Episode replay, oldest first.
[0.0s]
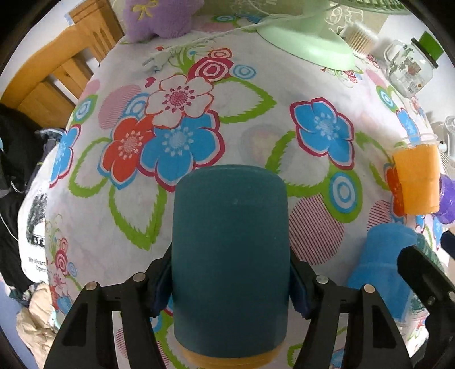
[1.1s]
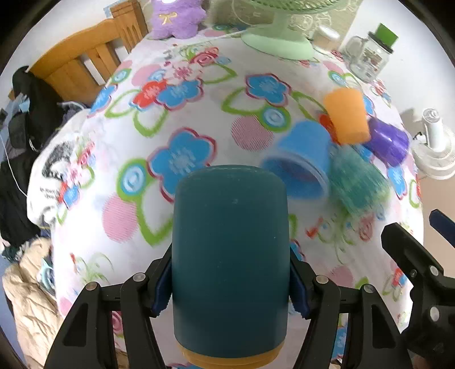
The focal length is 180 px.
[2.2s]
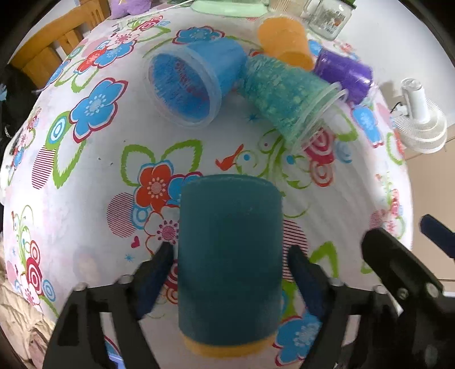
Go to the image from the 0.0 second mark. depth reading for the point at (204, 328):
0.068 m
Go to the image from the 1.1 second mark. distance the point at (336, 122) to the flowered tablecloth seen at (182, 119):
0.220 m
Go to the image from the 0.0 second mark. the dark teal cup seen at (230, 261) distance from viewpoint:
0.074 m
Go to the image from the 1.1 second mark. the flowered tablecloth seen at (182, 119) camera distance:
0.219 m
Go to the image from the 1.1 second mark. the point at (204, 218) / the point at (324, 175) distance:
0.109 m
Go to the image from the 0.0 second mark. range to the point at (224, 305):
0.069 m
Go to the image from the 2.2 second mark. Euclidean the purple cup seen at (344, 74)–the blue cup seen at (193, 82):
0.184 m
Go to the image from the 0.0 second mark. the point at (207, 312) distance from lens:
0.069 m
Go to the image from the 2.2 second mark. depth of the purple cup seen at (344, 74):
0.140 m
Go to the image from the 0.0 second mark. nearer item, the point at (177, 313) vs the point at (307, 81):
the point at (177, 313)
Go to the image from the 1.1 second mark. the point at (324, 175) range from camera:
0.131 m
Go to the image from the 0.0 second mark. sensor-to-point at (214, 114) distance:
0.146 m
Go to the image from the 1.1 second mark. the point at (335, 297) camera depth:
0.060 m
